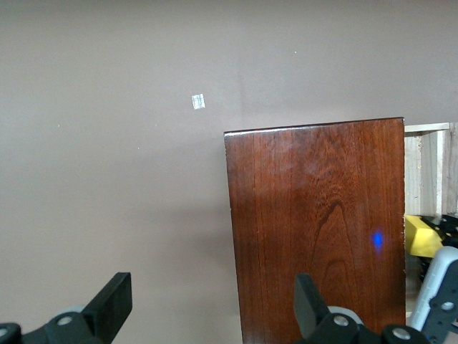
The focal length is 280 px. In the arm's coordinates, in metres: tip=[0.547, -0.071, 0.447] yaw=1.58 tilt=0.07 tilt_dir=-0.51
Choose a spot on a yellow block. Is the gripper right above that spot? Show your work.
Yellow block: at (424, 240)
Where the gripper would land: (230, 192)
Offset right in the picture: about 0.307 m
Offset up in the picture: about -0.088 m
Picture right, in the arm's axes = (cos(yaw), sin(yaw)) = (cos(1.58), sin(1.58)) = (-0.009, 1.000)
Picture up, in the arm's axes = (-sin(yaw), cos(yaw)) = (-1.000, -0.009)
Move = offset right * picture right + offset up * picture up = 0.307 * (-0.009, 1.000) + (-0.088) * (-1.000, -0.009) = (0.085, 0.308) m
Target = tip + move = (0.547, -0.071) + (0.085, 0.308) = (0.632, 0.237) m
Length of the move = sqrt(0.085^2 + 0.308^2) = 0.320 m
Lined up (within 0.02 m)? 0.320 >= 0.02, so no
